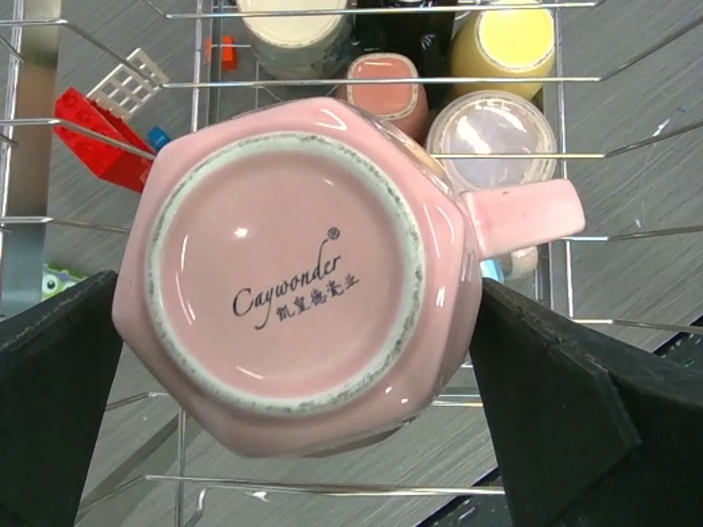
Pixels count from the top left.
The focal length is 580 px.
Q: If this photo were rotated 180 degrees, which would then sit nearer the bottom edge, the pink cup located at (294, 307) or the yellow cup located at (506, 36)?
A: The yellow cup.
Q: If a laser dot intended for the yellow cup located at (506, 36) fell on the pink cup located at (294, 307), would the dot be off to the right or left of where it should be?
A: Left.
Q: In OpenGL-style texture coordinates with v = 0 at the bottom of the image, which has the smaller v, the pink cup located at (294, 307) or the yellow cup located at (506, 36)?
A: The pink cup.
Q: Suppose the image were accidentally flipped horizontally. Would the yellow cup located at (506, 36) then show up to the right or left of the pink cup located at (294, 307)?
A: Left.
